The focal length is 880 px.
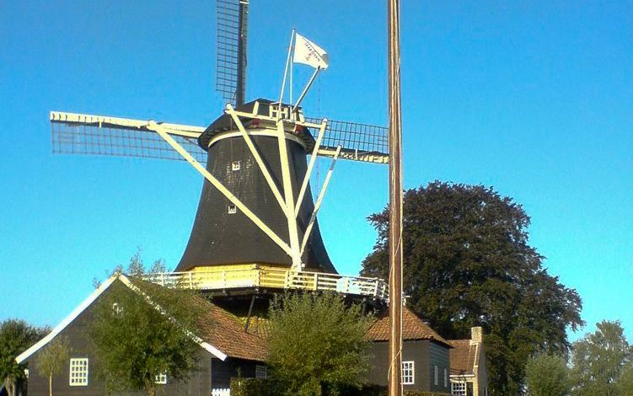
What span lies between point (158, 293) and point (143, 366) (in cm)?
220

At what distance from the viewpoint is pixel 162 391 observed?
1265 inches

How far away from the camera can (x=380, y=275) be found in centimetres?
5428

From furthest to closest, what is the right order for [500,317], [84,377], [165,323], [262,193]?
[500,317] → [262,193] → [84,377] → [165,323]

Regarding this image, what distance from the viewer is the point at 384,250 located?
55469 millimetres

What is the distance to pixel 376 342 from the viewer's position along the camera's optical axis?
39031mm

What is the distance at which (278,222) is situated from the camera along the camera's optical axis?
39469mm

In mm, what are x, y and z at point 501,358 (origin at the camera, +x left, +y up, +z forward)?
(-10916, -9452, 51844)

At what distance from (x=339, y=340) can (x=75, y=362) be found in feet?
35.1

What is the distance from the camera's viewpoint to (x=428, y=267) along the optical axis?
52.9 meters

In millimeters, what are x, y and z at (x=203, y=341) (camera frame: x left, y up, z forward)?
(3671, -4671, 28625)

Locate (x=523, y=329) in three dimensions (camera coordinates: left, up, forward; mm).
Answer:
(-12134, -7751, 51750)

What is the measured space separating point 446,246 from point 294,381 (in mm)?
24315

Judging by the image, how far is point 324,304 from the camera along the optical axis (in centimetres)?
3083

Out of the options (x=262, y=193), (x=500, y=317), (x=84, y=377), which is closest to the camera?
(x=84, y=377)

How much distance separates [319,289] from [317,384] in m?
6.39

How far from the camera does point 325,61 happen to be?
38312mm

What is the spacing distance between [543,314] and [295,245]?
69.7ft

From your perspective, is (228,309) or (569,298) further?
(569,298)

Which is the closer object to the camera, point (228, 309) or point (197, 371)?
point (197, 371)

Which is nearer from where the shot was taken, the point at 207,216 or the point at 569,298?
the point at 207,216

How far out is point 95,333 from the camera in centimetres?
2702

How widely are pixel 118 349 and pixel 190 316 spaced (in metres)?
2.45
